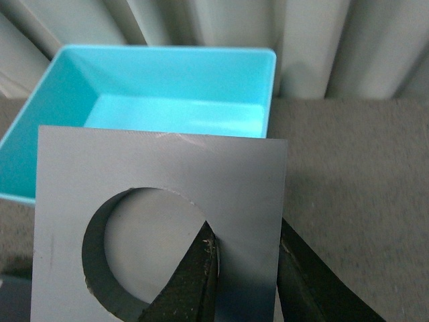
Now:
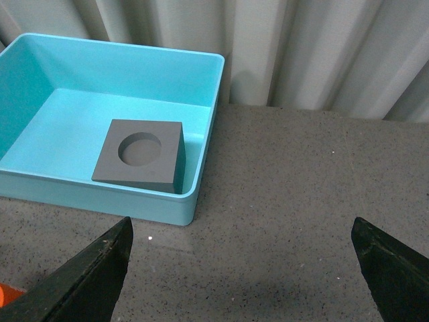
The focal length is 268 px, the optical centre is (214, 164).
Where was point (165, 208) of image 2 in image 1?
hidden
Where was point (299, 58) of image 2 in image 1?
[368, 40]
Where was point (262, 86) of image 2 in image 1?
[320, 77]
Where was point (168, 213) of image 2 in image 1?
hidden
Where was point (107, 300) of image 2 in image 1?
on the gripper
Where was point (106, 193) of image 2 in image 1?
hidden
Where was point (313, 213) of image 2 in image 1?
[385, 231]
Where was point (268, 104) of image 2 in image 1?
[325, 96]
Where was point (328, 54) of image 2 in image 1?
[409, 34]
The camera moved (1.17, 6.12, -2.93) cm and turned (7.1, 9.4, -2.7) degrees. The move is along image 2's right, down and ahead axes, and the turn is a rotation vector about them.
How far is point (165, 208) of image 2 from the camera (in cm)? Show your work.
In image 1: hidden, so can't triangulate
Depth by eye ≈ 28.8 cm
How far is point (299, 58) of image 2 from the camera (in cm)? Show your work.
In image 1: (368, 40)
Lens distortion: small
Without the rotation = (368, 40) rotated by (-7.1, -9.4, 2.7) degrees = (313, 91)
Shift in y = 91 - 58 = 33 px
Pixels from centre = 91 - 164 = -73 px
Depth = (focal length * move down - pixels from centre * move ahead) / shift = (268 * 6.12 - (-73) * (-2.93)) / 33 = (1640.16 - 213.89) / 33 = 1426.27 / 33 = 43.2 cm
